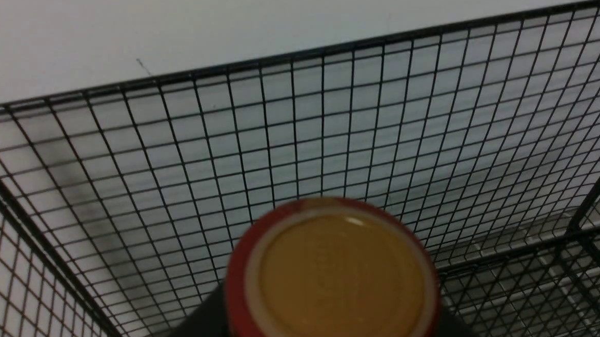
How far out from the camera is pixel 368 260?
0.075 meters

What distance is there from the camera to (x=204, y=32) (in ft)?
1.442

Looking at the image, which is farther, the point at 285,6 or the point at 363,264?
the point at 285,6

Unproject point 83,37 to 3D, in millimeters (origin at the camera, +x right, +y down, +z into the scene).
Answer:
(-191, -116, 418)

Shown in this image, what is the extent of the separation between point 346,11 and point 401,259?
1.384ft

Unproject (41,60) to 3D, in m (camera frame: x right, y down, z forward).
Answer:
(-0.230, -0.097, 0.422)

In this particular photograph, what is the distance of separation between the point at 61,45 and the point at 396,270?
1.410ft

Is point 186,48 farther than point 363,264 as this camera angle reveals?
Yes

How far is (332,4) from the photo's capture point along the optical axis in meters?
0.453

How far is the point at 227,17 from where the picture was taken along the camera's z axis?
1.432 feet

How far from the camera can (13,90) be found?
1.418 feet

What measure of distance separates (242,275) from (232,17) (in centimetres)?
39.9

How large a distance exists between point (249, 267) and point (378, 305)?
2.2cm

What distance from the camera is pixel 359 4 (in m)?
0.460

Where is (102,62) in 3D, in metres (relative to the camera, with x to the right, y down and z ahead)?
(-0.182, -0.098, 0.435)

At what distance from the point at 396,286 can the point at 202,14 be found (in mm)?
405

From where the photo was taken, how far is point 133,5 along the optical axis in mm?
411

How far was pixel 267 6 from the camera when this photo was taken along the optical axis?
1.440 feet

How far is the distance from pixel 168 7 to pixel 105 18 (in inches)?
2.14

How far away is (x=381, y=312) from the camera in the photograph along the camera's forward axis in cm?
6.9
